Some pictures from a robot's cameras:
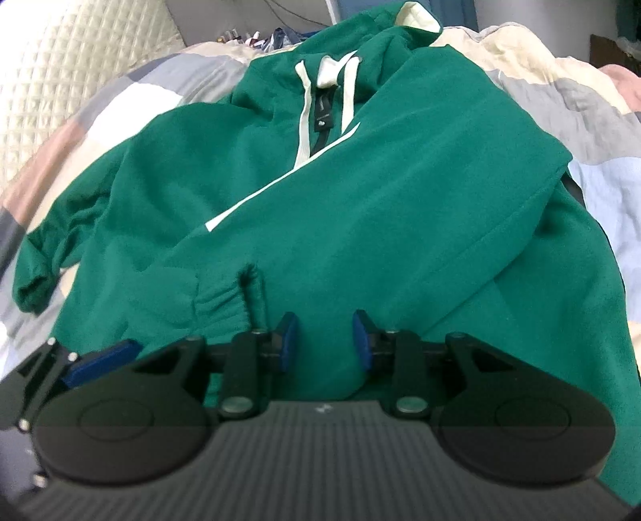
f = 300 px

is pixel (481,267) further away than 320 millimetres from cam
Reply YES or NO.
NO
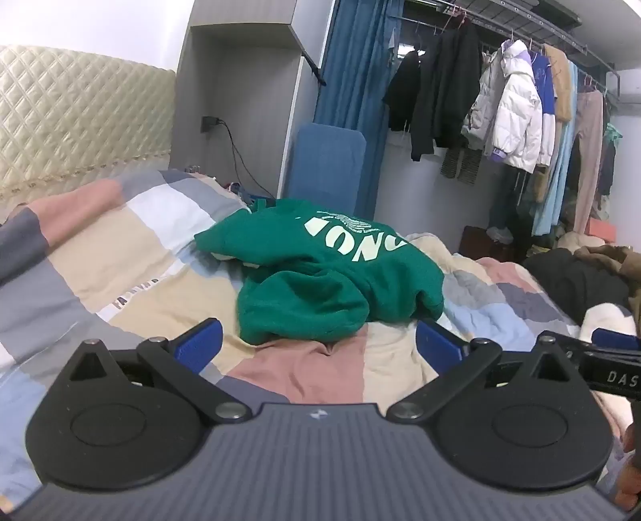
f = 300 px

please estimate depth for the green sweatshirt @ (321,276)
I'd estimate 546 millimetres.
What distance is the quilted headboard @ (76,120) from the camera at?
Close to 633 millimetres.
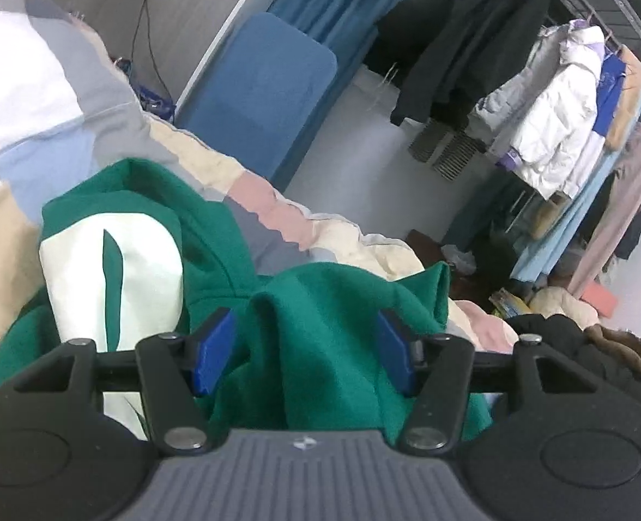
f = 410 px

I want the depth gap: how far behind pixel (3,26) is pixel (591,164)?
Looks like 1108 millimetres.
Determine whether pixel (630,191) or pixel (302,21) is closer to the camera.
pixel (630,191)
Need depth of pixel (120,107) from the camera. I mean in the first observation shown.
Somewhere near 497 millimetres.
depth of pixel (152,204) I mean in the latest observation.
That's 309 millimetres.
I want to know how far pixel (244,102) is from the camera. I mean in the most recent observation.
Maybe 1475 millimetres.
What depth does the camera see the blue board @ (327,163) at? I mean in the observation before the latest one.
1648 millimetres, roughly.
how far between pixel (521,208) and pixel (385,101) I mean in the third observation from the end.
Best guess: 177 millimetres.
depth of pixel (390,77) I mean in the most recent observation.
Approximately 2200 millimetres.
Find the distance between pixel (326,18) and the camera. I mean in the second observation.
It's 1631 millimetres away.
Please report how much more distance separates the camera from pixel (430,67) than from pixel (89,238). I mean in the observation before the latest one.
812 millimetres farther.
